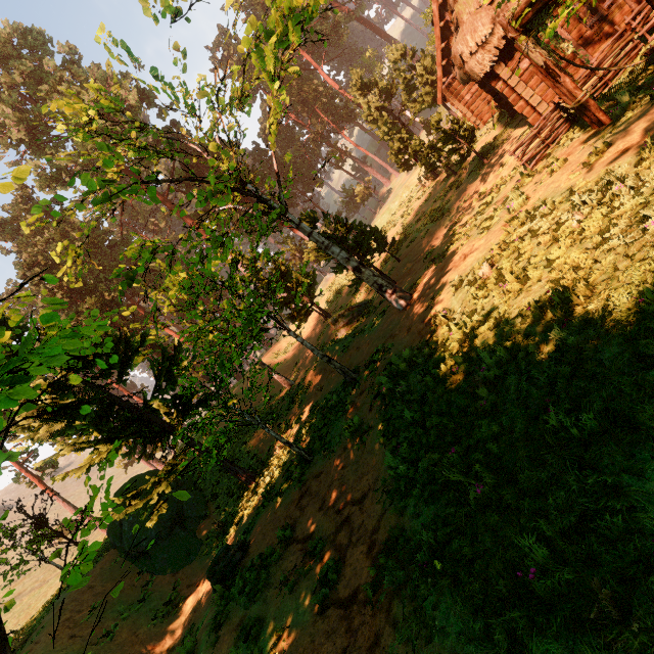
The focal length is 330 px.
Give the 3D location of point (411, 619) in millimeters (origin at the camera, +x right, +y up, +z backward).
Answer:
(1060, -3683, -4113)

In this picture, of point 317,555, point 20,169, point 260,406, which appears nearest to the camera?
point 20,169

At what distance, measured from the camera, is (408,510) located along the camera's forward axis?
580 cm

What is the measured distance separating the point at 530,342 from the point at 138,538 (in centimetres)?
1943

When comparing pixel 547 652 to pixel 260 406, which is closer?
pixel 547 652

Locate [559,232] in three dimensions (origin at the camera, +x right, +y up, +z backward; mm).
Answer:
(4757, 1934, -6691)

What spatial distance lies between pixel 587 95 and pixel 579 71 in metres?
5.54

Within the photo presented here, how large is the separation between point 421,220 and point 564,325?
19.3 meters

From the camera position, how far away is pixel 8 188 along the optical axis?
1706mm

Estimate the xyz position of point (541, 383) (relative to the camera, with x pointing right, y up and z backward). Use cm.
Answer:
(305, -81, -465)

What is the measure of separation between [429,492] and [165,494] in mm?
12033

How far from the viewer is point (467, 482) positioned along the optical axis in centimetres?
468

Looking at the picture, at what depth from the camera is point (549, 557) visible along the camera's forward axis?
3039 mm

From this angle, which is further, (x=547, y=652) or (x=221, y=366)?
(x=221, y=366)

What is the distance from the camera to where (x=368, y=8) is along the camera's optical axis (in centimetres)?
7619

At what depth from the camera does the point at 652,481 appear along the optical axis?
2939mm

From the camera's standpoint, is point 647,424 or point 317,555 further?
point 317,555

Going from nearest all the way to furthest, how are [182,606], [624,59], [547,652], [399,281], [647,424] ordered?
[547,652], [647,424], [624,59], [182,606], [399,281]

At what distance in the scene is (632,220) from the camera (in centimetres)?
514

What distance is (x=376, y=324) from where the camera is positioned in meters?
14.8

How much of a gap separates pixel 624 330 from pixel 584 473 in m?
1.96

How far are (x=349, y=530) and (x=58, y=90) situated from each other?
4925 cm

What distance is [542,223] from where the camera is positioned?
24.6 feet
